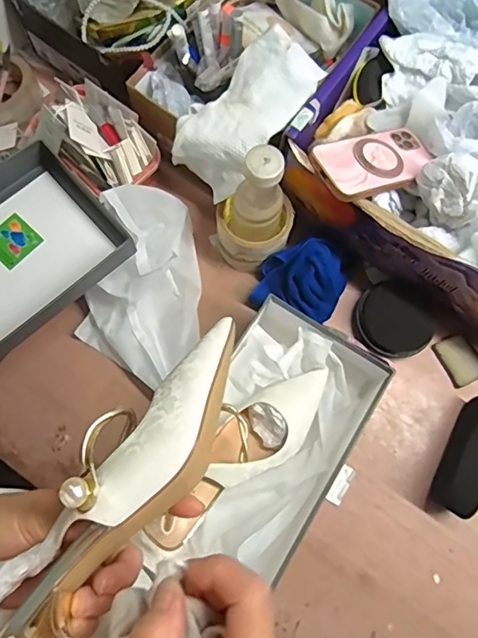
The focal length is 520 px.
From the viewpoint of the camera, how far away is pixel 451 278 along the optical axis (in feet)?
1.851

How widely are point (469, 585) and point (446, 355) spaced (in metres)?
0.250

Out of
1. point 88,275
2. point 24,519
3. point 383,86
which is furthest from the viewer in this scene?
point 383,86

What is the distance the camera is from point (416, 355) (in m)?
0.636

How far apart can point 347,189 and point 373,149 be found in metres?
0.069

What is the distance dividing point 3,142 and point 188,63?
0.930 feet

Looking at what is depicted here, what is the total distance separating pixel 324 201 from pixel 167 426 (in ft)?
1.243

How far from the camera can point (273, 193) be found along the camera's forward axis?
545 millimetres

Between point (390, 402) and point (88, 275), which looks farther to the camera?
point (390, 402)

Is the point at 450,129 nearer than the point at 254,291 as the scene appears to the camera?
Yes

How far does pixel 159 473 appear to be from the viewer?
30.3 cm

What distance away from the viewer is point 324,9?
0.638 meters

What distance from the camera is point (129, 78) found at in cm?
60.2

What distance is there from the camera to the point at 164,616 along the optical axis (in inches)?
10.02

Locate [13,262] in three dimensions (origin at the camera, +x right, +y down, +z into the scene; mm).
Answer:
(-246, -63, 555)

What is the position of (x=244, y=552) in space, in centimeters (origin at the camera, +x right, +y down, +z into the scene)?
(0.5, 21.2, 48.7)

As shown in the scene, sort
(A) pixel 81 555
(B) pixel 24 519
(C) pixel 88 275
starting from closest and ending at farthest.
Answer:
(A) pixel 81 555
(B) pixel 24 519
(C) pixel 88 275

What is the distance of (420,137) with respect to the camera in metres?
0.591

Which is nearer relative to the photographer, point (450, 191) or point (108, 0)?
point (450, 191)

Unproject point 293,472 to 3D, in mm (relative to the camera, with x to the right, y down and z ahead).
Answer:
(59, 163, 564)

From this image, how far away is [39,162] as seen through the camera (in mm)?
571

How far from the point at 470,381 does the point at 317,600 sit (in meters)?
0.303

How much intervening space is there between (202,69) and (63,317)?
1.145ft
